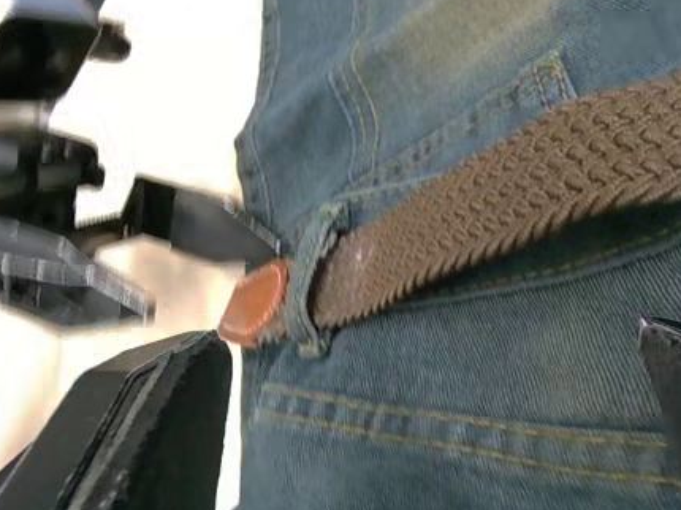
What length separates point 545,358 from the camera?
0.456 feet

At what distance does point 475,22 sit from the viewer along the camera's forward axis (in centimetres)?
22.5

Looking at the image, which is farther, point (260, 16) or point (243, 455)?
point (260, 16)

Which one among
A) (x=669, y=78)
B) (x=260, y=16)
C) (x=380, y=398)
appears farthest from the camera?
(x=260, y=16)

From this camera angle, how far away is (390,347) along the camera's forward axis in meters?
0.178

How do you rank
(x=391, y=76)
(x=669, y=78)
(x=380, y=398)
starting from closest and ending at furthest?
(x=669, y=78), (x=380, y=398), (x=391, y=76)

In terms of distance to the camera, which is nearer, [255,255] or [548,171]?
[548,171]

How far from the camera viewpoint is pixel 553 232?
0.135m

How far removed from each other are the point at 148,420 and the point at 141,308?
0.405ft

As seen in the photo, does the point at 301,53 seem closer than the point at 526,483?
No

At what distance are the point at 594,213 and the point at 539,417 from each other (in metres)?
0.047

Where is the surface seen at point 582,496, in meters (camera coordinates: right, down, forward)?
(0.050, 0.050, 0.122)

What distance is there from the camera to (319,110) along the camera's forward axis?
279mm

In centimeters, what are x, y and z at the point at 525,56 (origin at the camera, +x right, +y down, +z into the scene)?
(5.9, -6.4, 19.8)

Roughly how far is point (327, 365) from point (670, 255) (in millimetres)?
109

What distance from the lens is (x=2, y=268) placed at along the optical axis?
0.200 metres

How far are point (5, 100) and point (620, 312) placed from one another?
205 millimetres

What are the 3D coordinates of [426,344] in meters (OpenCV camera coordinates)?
(0.024, 0.024, 0.169)

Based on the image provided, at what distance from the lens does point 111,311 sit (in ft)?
0.612

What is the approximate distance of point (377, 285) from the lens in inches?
7.24

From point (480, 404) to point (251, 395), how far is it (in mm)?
95

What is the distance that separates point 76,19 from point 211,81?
199mm

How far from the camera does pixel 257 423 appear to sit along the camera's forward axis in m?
0.208
